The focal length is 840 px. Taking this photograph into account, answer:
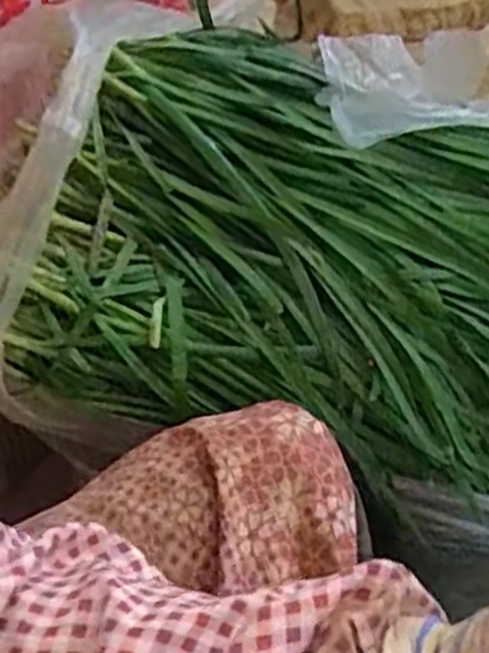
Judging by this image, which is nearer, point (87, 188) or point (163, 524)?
point (163, 524)

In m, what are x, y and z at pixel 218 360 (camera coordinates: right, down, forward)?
(-0.016, 0.022, 0.552)

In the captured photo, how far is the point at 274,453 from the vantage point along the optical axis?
484 mm

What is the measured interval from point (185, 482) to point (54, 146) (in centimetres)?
20.2

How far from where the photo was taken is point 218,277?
56.8 centimetres

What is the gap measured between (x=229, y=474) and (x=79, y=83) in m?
0.237

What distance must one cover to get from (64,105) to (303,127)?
0.563 ft

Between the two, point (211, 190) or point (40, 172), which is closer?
point (40, 172)

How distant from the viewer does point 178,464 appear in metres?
0.477

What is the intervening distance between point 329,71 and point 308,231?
104 millimetres

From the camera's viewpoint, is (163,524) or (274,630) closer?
(274,630)

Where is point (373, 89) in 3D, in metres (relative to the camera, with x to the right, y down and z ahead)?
(0.084, -0.151, 0.549)

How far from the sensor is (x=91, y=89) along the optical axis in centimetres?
49.8

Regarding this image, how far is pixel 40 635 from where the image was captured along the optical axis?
0.887ft

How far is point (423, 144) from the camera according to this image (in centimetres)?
61.2

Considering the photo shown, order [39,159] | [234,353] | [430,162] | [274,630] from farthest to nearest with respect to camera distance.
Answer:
1. [430,162]
2. [234,353]
3. [39,159]
4. [274,630]

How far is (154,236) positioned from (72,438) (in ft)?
0.495

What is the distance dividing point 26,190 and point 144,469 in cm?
17.5

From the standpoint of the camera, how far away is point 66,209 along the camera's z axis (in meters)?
0.562

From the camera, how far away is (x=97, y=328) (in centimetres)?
53.9

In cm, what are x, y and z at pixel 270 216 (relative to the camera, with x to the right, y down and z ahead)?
(1.8, -7.2, 57.0)

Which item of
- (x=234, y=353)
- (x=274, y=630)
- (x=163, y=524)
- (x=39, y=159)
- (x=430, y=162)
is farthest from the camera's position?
(x=430, y=162)

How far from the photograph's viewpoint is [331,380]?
56.6 cm
